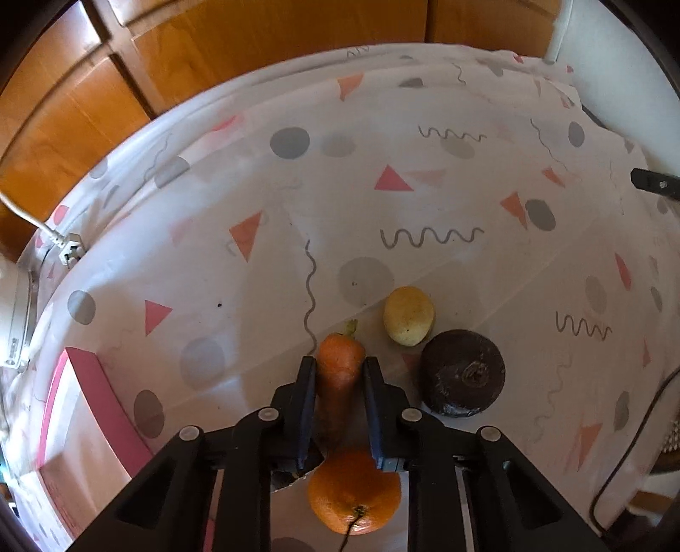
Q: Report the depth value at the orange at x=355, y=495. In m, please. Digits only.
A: 0.077
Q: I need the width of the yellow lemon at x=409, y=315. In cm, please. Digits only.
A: 2.5
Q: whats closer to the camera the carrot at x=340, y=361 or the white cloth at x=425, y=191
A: carrot
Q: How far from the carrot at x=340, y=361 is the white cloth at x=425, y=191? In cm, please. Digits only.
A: 12.7
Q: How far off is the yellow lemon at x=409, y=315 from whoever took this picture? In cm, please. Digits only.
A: 11.6
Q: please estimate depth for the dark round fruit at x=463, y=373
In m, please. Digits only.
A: 0.102
